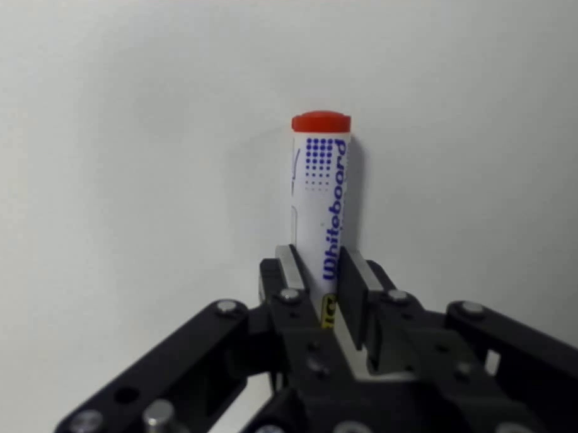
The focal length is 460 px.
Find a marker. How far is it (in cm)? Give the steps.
Location: (322, 128)
Endpoints: (291, 218), (343, 219)
Span in pixels = √((343 − 291)² + (219 − 218)²) = 52 px
Actual span ≈ 1.8 cm
Distance from the camera = focal length × actual span ÷ span in pixels = 460 × 1.8 ÷ 52 = 15.9 cm
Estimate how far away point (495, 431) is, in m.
0.077
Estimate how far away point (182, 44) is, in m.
0.170
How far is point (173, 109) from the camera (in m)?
0.175
